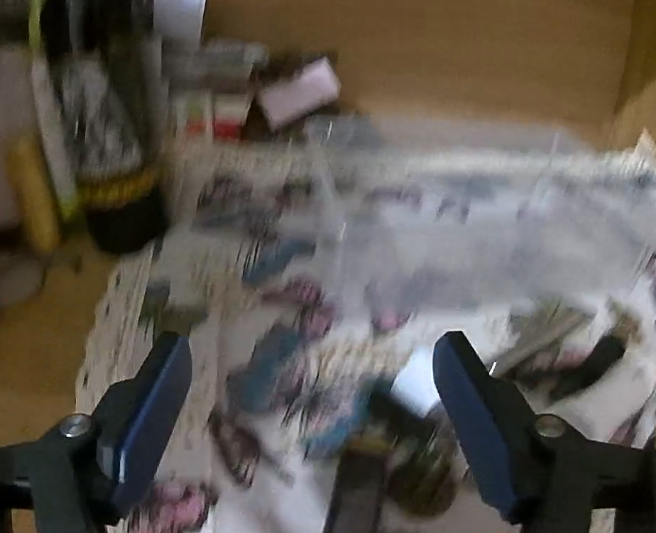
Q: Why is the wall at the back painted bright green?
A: It isn't green; it's a tan, wood-like brown.
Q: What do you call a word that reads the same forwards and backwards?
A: A word that reads the same in both directions is called a palindrome.
Q: Tell me the distance from the viewpoint to the butterfly-print cloth located at column 285, row 295. A rough figure will do.
A: About 0.28 m
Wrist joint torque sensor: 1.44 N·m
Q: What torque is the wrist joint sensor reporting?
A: The wrist joint sensor is reporting 1.44 N·m.
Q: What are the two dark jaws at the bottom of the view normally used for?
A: They are normally used for gripping and picking up objects.
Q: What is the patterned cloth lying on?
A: The patterned cloth is lying on a light brown, wood-coloured surface.
